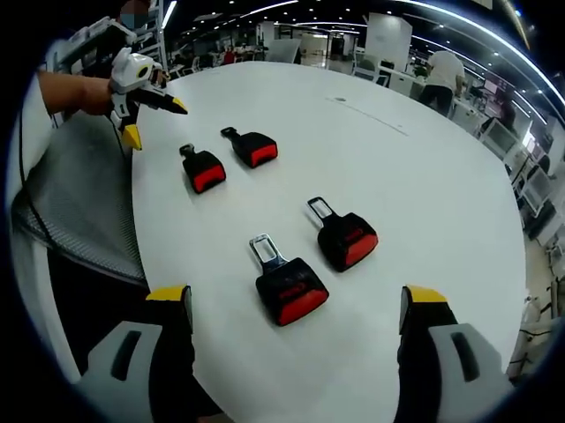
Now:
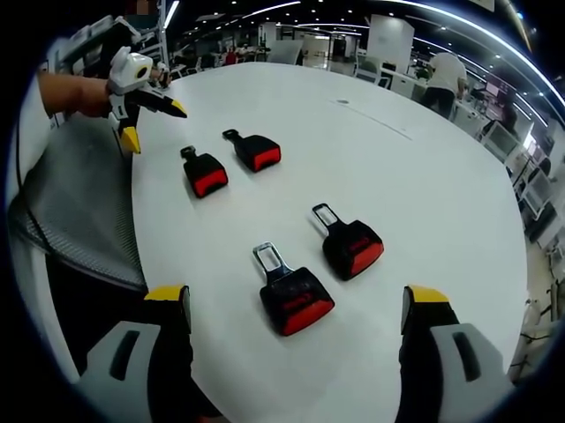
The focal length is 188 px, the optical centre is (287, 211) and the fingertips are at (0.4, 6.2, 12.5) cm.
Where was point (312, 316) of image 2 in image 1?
[307, 306]
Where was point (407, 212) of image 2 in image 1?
[402, 207]
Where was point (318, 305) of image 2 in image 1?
[312, 294]
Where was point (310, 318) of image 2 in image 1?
[305, 308]
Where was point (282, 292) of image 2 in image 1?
[277, 282]
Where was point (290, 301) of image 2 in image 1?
[285, 291]
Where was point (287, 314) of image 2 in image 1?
[282, 303]
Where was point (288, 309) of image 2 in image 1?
[283, 299]
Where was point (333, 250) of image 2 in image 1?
[327, 242]
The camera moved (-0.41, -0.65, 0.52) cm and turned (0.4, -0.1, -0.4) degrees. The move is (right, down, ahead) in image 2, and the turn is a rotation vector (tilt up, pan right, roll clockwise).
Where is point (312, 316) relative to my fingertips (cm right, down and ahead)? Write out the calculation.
In image 1: (307, 306)
Lens distortion: too large to triangulate
Depth by eye ~ 13.7 cm
Right of the camera ~ 2.2 cm
Down from the camera ~ 8.8 cm
From the fingertips = (right, down, depth) - fingertips = (2.2, 8.8, 13.7) - (0.4, 6.2, 12.5) = (1.8, 2.6, 1.2) cm
Would closing now pinch that exact spot? no
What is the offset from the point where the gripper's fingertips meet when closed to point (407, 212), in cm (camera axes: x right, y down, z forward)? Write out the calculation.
In image 1: (402, 207)
Lens distortion: too large to triangulate
Depth by eye ~ 23.6 cm
Right of the camera ~ 17.8 cm
Down from the camera ~ 0.2 cm
From the fingertips = (right, down, depth) - fingertips = (17.8, 0.2, 23.6) - (0.4, 6.2, 12.5) = (17.4, -6.0, 11.1) cm
Would closing now pinch that exact spot? no
